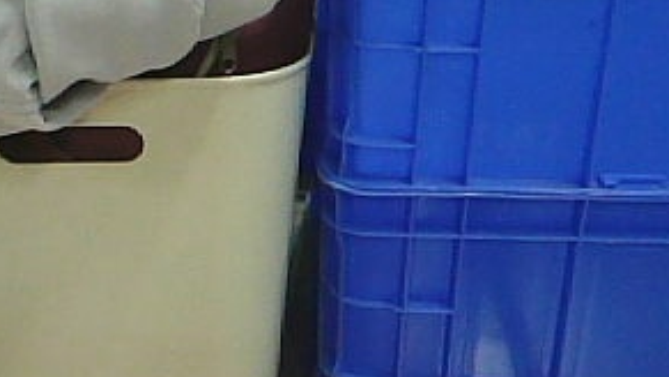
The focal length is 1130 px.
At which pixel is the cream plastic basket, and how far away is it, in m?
(125, 258), 0.626 m
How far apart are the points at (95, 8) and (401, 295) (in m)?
0.268
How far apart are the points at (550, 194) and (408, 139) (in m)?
0.083
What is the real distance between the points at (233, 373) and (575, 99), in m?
0.247
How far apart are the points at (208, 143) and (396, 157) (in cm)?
10.4
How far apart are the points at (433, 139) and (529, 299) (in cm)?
11.6
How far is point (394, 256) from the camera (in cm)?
64.0
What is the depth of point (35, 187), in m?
0.602
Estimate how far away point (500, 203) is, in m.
0.618
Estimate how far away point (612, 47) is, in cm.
58.2
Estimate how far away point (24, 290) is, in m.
0.631
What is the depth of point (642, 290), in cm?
64.9
